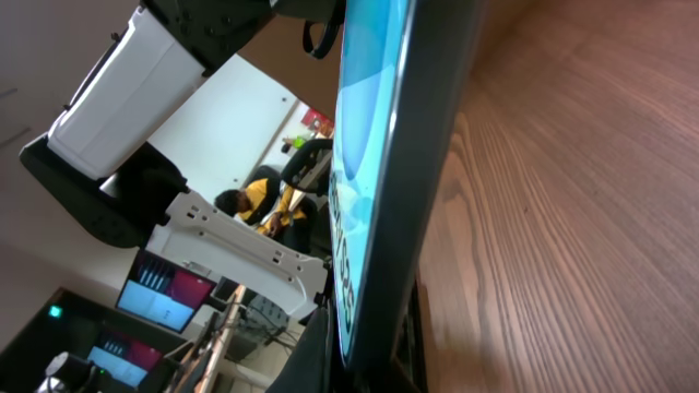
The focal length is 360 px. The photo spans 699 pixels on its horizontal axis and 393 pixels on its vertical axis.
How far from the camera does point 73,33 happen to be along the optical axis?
88.83 inches

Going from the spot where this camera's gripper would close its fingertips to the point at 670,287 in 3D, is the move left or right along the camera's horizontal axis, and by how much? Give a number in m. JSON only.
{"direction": "right", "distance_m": 0.248}

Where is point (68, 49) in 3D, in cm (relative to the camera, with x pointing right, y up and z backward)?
(-182.7, 96.1, -230.5)

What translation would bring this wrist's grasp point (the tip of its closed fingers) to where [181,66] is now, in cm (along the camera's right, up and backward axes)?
(-11.7, 12.7, -15.6)

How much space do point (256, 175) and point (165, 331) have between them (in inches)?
48.24

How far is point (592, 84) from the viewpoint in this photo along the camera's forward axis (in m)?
0.445

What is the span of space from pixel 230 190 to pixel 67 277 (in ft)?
5.974

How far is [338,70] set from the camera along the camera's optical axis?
769mm

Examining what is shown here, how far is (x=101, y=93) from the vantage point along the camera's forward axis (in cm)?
27.2

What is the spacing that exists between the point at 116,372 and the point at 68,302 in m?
2.085

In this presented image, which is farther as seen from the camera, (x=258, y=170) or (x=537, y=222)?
(x=258, y=170)

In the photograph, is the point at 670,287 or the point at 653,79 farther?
the point at 653,79

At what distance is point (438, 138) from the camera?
0.130ft

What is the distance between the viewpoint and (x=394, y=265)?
0.158 ft

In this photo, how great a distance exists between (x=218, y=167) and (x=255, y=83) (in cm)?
73.0

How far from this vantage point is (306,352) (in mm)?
69

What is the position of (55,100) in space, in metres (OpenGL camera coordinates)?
(-2.047, 0.667, -2.466)

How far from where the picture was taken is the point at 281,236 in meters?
2.566

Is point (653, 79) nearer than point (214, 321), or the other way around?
point (653, 79)

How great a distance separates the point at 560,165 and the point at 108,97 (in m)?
0.470

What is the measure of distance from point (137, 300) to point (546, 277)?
5.884 feet

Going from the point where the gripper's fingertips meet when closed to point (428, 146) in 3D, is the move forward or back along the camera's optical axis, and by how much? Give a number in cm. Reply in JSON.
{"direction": "back", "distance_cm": 5.5}

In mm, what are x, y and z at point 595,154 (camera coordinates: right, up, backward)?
(276, 46, -388)

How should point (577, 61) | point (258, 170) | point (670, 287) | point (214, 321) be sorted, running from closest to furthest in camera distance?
point (670, 287) → point (577, 61) → point (214, 321) → point (258, 170)

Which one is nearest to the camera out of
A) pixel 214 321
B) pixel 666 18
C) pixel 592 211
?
pixel 592 211

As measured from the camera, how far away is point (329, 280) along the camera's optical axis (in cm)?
44.9

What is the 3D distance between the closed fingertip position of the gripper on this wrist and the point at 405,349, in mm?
408
